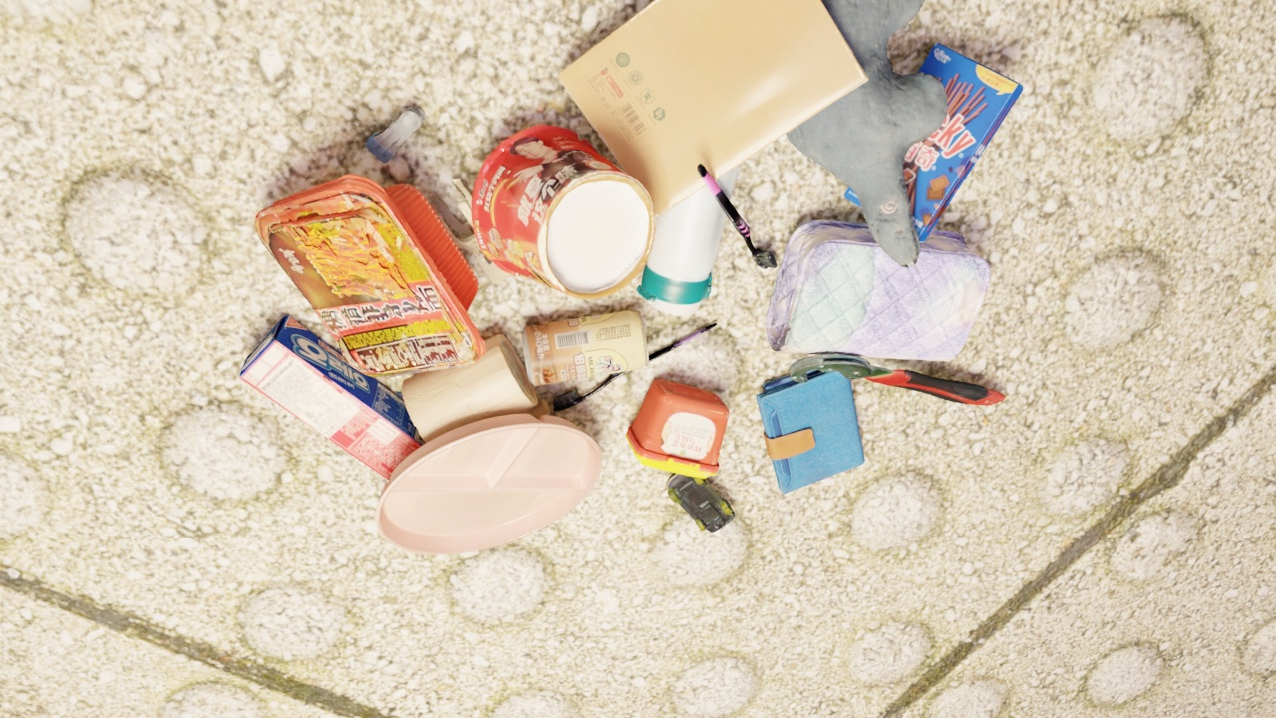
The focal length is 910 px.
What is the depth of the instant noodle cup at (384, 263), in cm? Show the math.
Opposite edges: (319, 184), (442, 368)
Actual size ~ 19.0 cm
Size in the image = sqrt((442 - 319)**2 + (368 - 184)**2) = 221 px
Distance = focal length * actual size / size in the image = 910 * 19.0 / 221 = 78.2 cm
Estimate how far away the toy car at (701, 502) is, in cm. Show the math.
Opposite edges: (674, 474), (724, 525)
Actual size ~ 7.9 cm
Size in the image = sqrt((724 - 674)**2 + (525 - 474)**2) = 71 px
Distance = focal length * actual size / size in the image = 910 * 7.9 / 71 = 101.3 cm
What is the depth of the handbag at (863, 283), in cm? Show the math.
Opposite edges: (775, 281), (985, 295)
Actual size ~ 20.5 cm
Size in the image = sqrt((985 - 775)**2 + (295 - 281)**2) = 210 px
Distance = focal length * actual size / size in the image = 910 * 20.5 / 210 = 88.8 cm
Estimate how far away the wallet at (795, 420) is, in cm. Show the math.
Opposite edges: (785, 376), (810, 484)
Actual size ~ 11.9 cm
Size in the image = sqrt((810 - 785)**2 + (484 - 376)**2) = 111 px
Distance = focal length * actual size / size in the image = 910 * 11.9 / 111 = 97.6 cm
